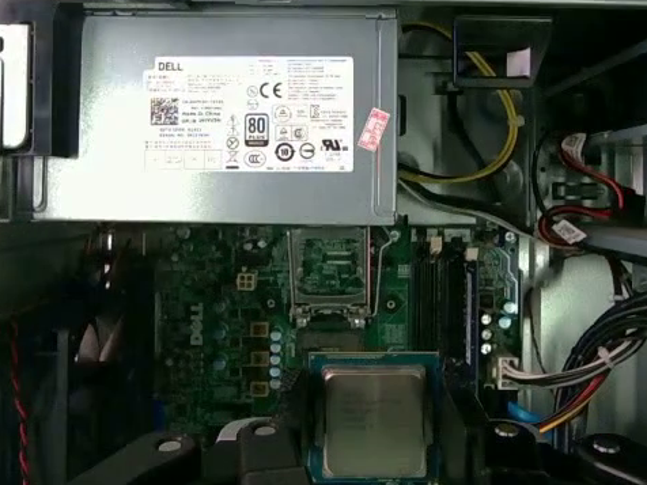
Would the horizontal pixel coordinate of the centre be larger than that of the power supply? Yes.
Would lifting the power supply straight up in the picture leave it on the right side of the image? No.
